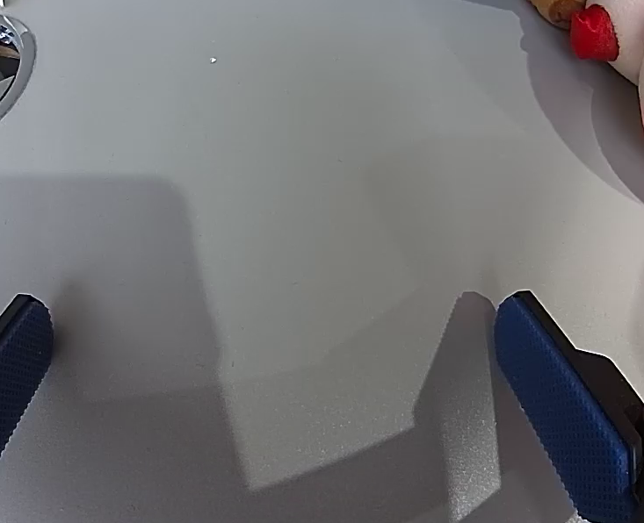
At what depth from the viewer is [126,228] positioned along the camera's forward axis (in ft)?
0.426

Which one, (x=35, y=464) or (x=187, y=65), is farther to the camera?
(x=187, y=65)

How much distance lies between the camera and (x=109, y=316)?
0.396 feet

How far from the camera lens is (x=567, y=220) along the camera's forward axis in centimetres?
13.9

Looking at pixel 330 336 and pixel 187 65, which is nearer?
pixel 330 336

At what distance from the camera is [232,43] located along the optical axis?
0.157 meters

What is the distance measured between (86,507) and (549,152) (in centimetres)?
15.2

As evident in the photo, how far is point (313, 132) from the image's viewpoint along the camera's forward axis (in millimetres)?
146

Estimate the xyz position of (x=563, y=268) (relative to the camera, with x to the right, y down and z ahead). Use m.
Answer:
(0.063, 0.004, 0.133)

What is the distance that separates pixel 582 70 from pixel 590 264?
0.244 ft

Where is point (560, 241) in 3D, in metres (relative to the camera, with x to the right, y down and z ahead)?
(0.064, -0.003, 0.136)

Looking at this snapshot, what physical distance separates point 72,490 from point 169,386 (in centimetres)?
3.3

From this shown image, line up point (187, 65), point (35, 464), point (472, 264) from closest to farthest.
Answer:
1. point (35, 464)
2. point (472, 264)
3. point (187, 65)

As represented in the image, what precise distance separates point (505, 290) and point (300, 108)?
75 mm

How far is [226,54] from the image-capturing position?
0.155 m

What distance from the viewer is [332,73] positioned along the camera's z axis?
155 mm

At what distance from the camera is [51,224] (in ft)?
0.422

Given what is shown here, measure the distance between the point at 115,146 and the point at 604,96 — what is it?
0.513 feet

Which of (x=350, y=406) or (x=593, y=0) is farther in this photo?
(x=593, y=0)

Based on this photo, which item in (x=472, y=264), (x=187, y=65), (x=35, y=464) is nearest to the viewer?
(x=35, y=464)

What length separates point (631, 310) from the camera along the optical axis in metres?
0.129

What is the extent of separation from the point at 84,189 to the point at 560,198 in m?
0.131

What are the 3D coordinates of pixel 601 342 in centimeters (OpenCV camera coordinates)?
(7.1, 2.3, 12.5)
